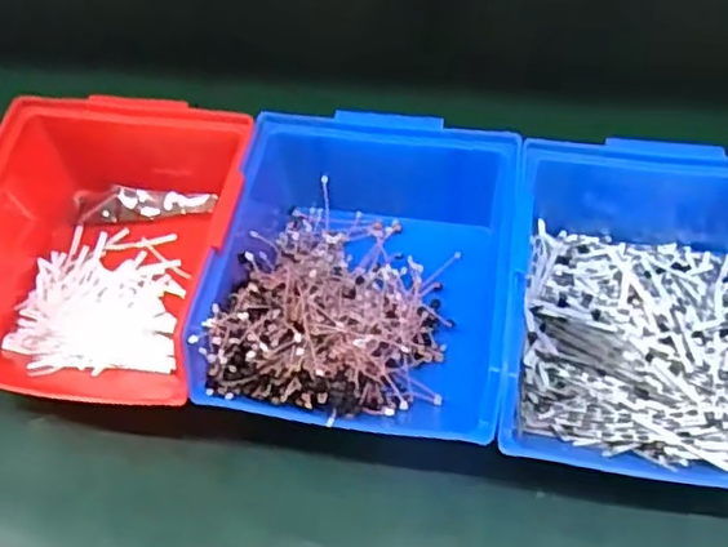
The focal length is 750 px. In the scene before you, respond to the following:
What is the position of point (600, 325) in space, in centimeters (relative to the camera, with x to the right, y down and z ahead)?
(10.4, 2.3, 33.3)

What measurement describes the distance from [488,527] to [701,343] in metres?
0.120

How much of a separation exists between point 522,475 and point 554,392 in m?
0.037

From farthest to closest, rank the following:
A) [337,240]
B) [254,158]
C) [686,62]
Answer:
[686,62] > [337,240] > [254,158]

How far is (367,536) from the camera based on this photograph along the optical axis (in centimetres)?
31.5

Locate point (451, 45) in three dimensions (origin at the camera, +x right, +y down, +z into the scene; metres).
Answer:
(0.148, -0.387, 1.281)

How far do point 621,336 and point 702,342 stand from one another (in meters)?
0.033

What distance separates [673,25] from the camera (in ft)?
3.928

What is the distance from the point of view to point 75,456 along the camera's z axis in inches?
13.18

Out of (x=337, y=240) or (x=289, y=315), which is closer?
(x=289, y=315)

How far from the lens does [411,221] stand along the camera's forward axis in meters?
0.389

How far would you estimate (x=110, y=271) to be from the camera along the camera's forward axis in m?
0.375

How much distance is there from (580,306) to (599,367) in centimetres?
2.9

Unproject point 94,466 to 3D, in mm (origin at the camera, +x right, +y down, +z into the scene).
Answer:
(-118, 85, 332)

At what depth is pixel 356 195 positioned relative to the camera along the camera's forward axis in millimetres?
382

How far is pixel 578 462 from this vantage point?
0.296 meters

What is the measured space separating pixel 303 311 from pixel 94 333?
0.103m

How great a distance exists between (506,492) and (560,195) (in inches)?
5.82

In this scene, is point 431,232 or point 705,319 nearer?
point 705,319

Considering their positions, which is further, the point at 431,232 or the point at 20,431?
the point at 431,232

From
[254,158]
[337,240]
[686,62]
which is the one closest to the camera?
[254,158]

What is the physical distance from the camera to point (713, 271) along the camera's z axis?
355 mm

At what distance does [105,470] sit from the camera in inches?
13.03
